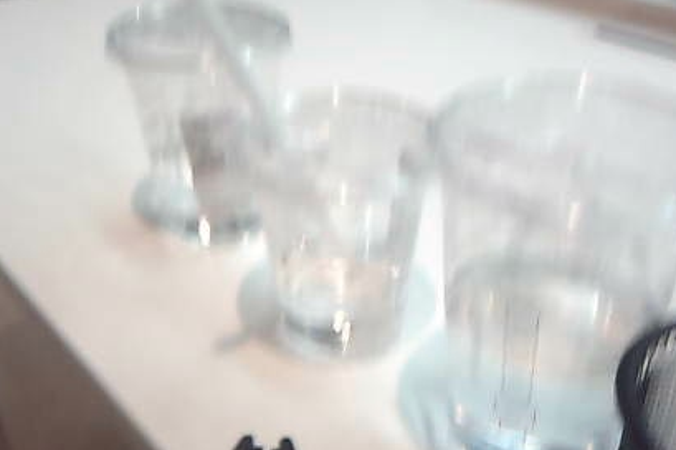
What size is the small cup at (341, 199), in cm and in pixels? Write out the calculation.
True size ≈ 12.1 cm
Edges: (341, 90), (341, 354)
Apparent size = 354 - 90 = 264 px
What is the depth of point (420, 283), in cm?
39.4
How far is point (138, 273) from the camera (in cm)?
40.8
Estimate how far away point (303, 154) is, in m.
0.312
